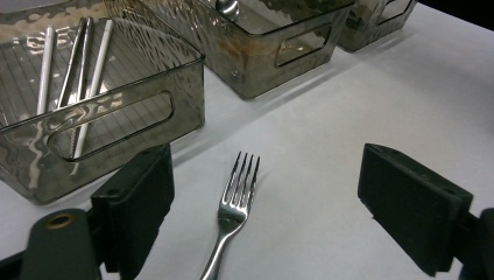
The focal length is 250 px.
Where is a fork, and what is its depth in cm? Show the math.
Position in the image: (235, 202)
Edges: (218, 215), (245, 222)
Apparent size = √((245 − 218)² + (222 − 215)²) = 28 px
Physical size ≈ 2.1 cm
Distance = focal length × physical size ÷ apparent size = 250 × 2.1 ÷ 28 = 18.8 cm
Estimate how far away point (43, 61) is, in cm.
28.2
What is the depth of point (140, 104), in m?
0.26
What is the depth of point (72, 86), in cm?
26.4
